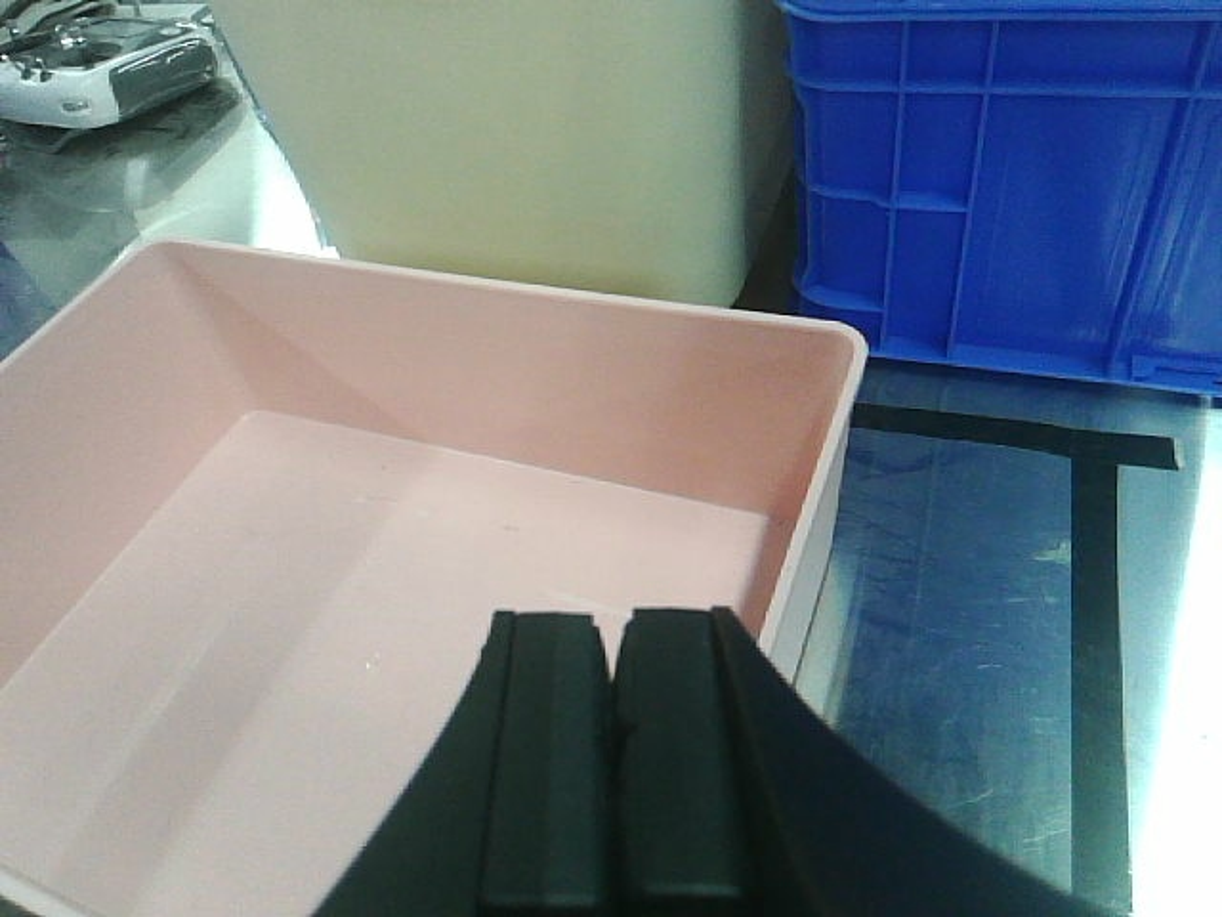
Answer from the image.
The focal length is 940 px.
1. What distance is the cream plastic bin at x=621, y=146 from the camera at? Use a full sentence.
The camera depth at the cream plastic bin at x=621, y=146 is 15.0 inches.
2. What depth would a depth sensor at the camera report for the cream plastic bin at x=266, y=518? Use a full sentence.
Relative to the camera, the cream plastic bin at x=266, y=518 sits at a depth of 16.7 inches.
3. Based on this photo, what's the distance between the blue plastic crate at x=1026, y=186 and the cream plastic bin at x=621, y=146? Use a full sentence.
The distance of the blue plastic crate at x=1026, y=186 from the cream plastic bin at x=621, y=146 is about 6.1 inches.
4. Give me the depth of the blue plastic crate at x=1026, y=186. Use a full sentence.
The estimated depth of the blue plastic crate at x=1026, y=186 from the camera is 14.1 inches.
